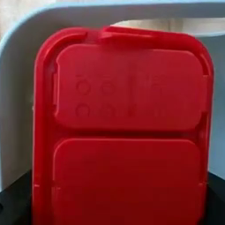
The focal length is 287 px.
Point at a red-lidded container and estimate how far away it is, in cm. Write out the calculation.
Location: (122, 150)
Edge pixels: (34, 152), (207, 154)
Size in pixels = √((207 − 34)² + (154 − 152)²) = 173 px
True size ≈ 4.5 cm
Depth = focal length × true size ÷ size in pixels = 287 × 4.5 ÷ 173 = 7.5 cm
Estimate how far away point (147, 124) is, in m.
0.072
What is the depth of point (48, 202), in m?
0.070
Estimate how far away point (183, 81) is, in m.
0.072
